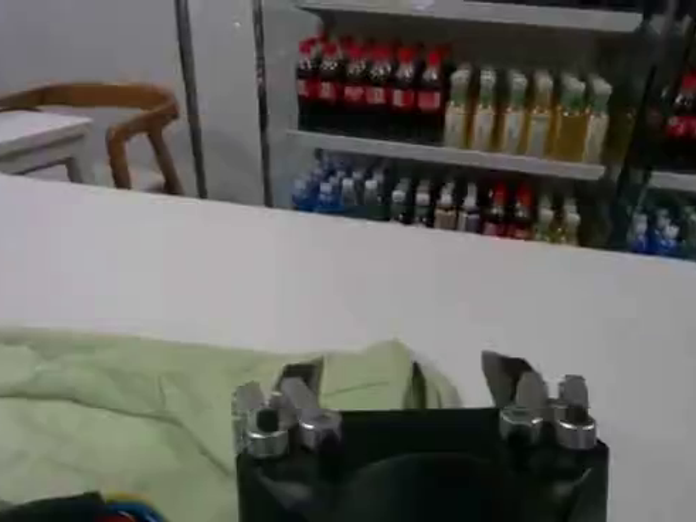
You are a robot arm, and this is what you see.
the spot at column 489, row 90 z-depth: 1.21 metres.
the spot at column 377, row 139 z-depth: 1.31 metres.
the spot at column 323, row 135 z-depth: 1.34 metres.
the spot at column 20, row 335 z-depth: 0.42 metres.
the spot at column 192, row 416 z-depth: 0.34 metres.
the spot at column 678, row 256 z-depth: 1.23 metres.
